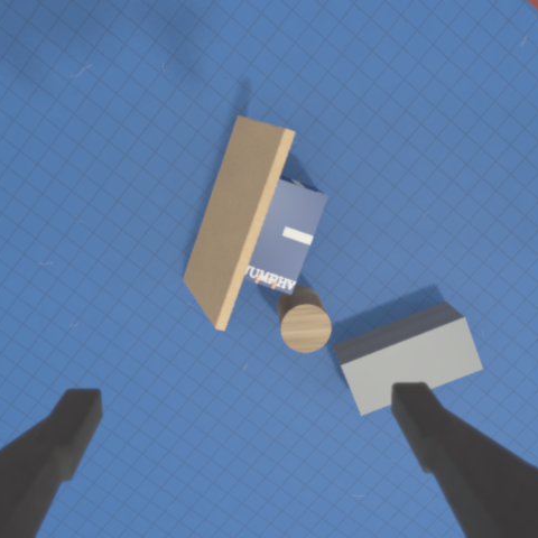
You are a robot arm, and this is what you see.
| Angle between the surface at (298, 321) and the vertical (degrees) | 90 |
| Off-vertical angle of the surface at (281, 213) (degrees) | 90 |
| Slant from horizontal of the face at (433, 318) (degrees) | 90 |
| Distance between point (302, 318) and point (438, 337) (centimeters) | 8.1 |
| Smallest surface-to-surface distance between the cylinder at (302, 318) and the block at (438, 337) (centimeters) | 1.9 |
